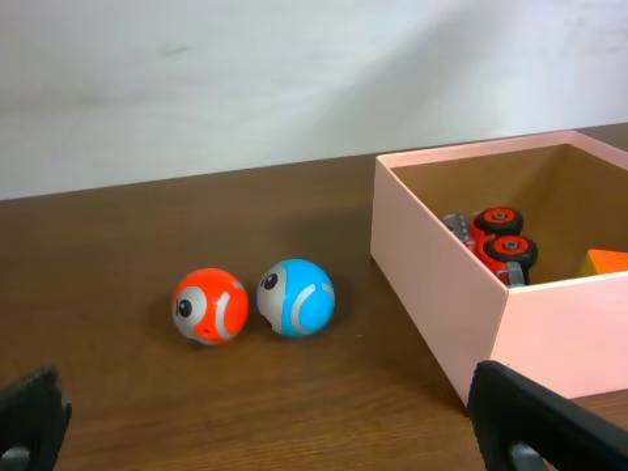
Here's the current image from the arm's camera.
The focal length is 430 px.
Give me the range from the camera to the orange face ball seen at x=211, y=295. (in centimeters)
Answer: About 30 cm
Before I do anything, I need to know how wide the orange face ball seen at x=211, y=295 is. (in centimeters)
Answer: About 5 cm
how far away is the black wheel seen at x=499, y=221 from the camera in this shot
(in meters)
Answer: About 0.33 m
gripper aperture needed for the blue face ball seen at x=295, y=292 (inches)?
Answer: About 2 in
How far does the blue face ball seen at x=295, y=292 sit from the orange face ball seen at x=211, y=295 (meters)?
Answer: About 0.06 m
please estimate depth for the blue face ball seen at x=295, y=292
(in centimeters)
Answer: About 30 cm
